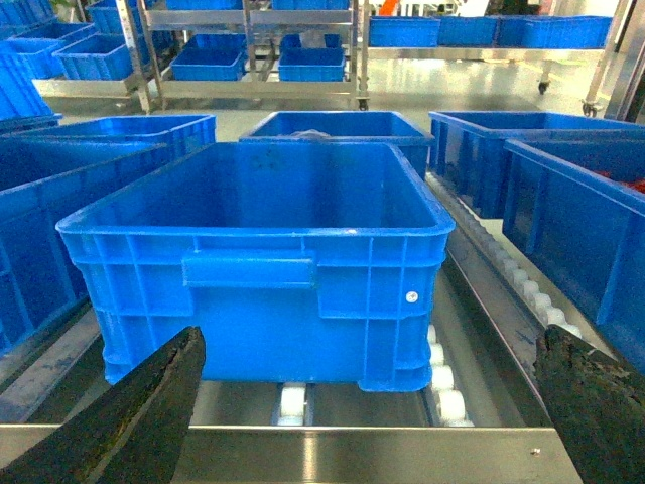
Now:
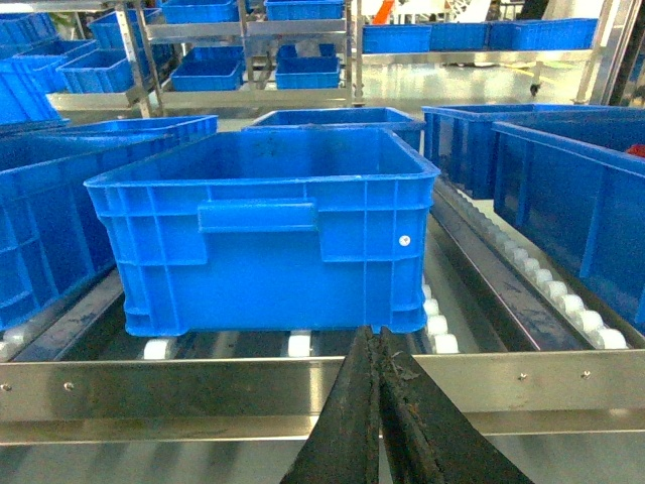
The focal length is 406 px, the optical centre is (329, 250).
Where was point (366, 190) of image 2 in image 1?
[371, 246]
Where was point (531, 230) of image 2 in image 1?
[543, 260]
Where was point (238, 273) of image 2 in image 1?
[227, 325]
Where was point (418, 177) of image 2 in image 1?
[430, 234]
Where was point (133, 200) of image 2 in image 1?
[111, 246]
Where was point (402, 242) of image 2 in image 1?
[409, 298]
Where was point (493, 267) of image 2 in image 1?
[503, 309]
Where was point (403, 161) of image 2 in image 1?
[411, 195]
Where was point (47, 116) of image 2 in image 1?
[38, 111]
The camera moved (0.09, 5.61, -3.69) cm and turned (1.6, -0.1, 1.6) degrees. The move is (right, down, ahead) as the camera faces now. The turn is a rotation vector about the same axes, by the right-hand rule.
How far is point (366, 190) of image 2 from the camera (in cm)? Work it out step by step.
Match in image 1: (371, 246)
Lens distortion: small
Corrected for the turn = (371, 246) rotated by (-1.6, 0.1, -1.6) degrees = (372, 256)
Parallax in y = 256 − 190 = 66 px
Pixels from centre = 256 − 250 = 6 px
Depth = (focal length × move down − pixels from centre × move ahead) / parallax = (406 × 5.61 − 6 × (-3.69)) / 66 = (2277.66 − (-22.14)) / 66 = 2299.8 / 66 = 34.8 cm
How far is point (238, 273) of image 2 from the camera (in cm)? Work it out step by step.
Match in image 1: (227, 325)
Lens distortion: small
Corrected for the turn = (227, 325) rotated by (-1.6, 0.1, -1.6) degrees = (229, 340)
Parallax in y = 340 − 273 = 67 px
Pixels from centre = 340 − 250 = 90 px
Depth = (focal length × move down − pixels from centre × move ahead) / parallax = (406 × 5.61 − 90 × (-3.69)) / 67 = (2277.66 − (-332.1)) / 67 = 2609.76 / 67 = 39.0 cm
